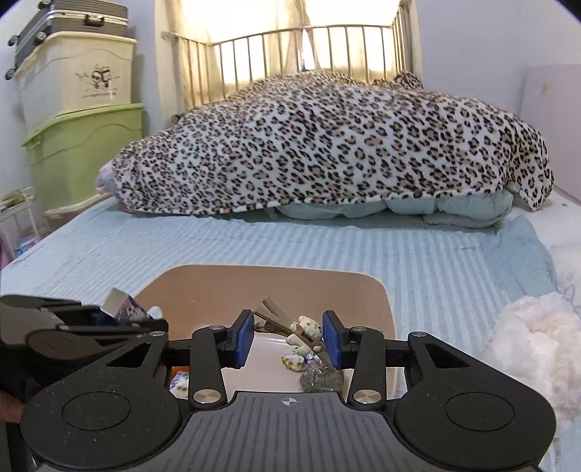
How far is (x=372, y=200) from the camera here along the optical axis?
63.5 cm

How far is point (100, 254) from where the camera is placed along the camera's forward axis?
0.63 metres

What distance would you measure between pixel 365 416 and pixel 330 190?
63.7cm

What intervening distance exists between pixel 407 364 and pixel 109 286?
59.7 centimetres

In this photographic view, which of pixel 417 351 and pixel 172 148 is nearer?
pixel 417 351

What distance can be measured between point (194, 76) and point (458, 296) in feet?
6.43

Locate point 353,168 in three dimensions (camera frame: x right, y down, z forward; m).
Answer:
(0.152, -0.205, 0.610)

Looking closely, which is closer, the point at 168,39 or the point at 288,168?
the point at 288,168

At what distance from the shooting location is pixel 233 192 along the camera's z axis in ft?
2.38

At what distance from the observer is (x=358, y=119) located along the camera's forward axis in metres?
0.58

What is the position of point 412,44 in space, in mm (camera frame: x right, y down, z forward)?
(651, -1108, 996)

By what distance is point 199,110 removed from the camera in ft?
2.78

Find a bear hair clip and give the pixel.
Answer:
(305, 332)

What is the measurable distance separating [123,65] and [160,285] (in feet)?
4.81

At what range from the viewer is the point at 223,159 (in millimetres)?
698

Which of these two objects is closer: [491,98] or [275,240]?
[275,240]

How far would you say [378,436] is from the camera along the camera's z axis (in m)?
0.04

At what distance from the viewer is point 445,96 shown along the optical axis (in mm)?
532
